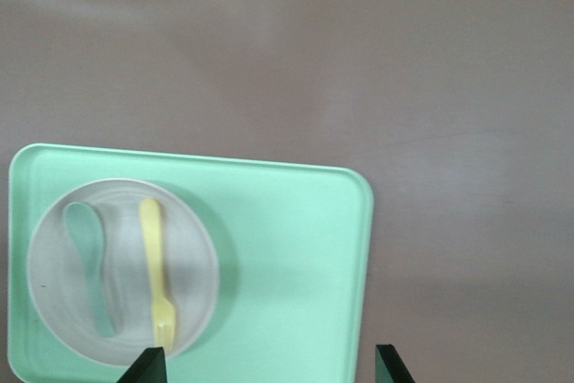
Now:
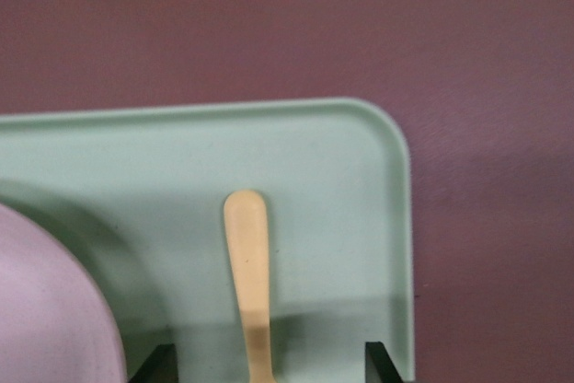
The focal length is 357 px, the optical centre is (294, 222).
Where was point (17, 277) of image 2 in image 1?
[168, 228]
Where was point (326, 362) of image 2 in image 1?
[315, 297]
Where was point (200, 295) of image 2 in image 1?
[257, 252]
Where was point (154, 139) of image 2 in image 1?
[246, 170]
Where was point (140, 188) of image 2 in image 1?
[236, 193]
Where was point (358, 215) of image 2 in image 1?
[343, 223]
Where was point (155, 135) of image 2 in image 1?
[248, 168]
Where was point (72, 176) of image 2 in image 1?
[203, 182]
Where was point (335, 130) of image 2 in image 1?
[338, 178]
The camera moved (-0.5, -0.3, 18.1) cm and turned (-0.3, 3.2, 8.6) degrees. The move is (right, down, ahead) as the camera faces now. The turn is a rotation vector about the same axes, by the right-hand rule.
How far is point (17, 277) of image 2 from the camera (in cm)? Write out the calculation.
Match in image 1: (168, 228)
Lens distortion: small
Without the rotation = (168, 228) rotated by (0.3, -3.2, -8.6) degrees = (147, 247)
Parallax in x = 147 - 17 = 130 px
Pixels from centre = 147 - 294 = -147 px
Depth = (focal length · move right - pixels from centre · move ahead) / parallax = (357 · (-0.5) - (-147) · 18.1) / 130 = (-178.5 - (-2660.7)) / 130 = 2482.2 / 130 = 19.1 cm
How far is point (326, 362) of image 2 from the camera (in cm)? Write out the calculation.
Match in image 1: (315, 297)
Lens distortion: small
Without the rotation = (315, 297) rotated by (0.3, -3.2, -8.6) degrees = (306, 292)
Parallax in y = 292 - 362 = -70 px
Pixels from centre = 292 - 222 = 70 px
Depth = (focal length · move down - pixels from centre · move ahead) / parallax = (357 · (-0.3) - 70 · 18.1) / (-70) = (-107.1 - 1267) / (-70) = -1374.1 / (-70) = 19.6 cm
